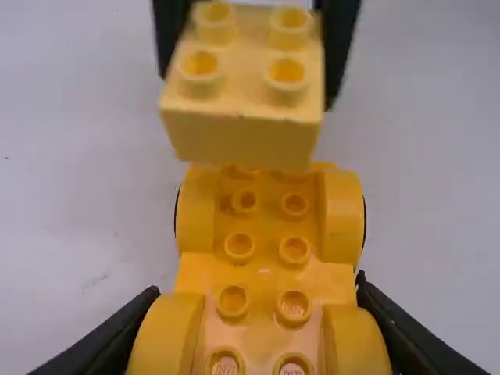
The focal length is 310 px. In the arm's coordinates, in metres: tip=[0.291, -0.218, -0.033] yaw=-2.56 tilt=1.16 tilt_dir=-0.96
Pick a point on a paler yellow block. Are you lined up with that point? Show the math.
Paler yellow block: at (243, 129)
Spot straight below the gripper: (258, 301)
Gap right in the picture ≈ 0.001 m
Gap up in the picture ≈ 0.012 m
Picture right, in the arm's axes = (cos(yaw), sin(yaw)) = (cos(-2.56), sin(-2.56)) = (-0.836, -0.549)
Picture up, in the arm's axes = (-sin(yaw), cos(yaw)) = (0.549, -0.836)
Move = gap right · picture right + gap up · picture up = 0.001 · (-0.836, -0.549) + 0.012 · (0.549, -0.836) = (0.006, -0.011) m
New position = tip + move = (0.291, -0.218) + (0.006, -0.011) = (0.297, -0.229) m
Distance to move = √(0.006² + (-0.011)²) = 0.013 m
Lined up (within 0.02 m)? 0.013 < 0.02, so yes
